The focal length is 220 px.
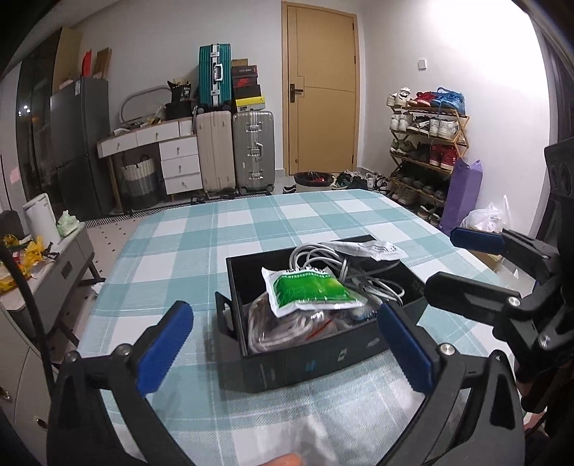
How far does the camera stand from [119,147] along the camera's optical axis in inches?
54.51

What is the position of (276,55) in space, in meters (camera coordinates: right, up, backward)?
(-0.097, 1.904, -1.699)

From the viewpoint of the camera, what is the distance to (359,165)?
2.596 metres

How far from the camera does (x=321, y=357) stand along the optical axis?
15.3cm

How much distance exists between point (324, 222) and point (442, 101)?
1366 mm

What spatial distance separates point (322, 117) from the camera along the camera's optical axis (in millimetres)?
2198

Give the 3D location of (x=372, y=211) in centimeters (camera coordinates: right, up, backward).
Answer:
(21.3, 6.6, -51.5)

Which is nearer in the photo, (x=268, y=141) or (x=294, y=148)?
(x=268, y=141)

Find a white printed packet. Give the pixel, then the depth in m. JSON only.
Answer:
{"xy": [370, 249], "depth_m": 0.198}

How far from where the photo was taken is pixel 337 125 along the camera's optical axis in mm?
2285

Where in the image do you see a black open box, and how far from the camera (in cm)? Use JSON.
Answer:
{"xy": [316, 362], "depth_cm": 15.6}

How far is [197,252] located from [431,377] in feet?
1.215

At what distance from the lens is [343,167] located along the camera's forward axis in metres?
2.579

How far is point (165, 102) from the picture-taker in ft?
5.220

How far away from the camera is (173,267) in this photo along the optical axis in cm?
32.1

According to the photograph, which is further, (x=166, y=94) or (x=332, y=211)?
(x=166, y=94)

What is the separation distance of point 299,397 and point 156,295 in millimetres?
228

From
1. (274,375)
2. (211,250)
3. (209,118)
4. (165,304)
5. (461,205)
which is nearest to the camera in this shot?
(274,375)

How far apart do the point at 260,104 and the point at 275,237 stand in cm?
171.9

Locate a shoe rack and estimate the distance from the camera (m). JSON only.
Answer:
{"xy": [423, 143], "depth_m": 1.376}
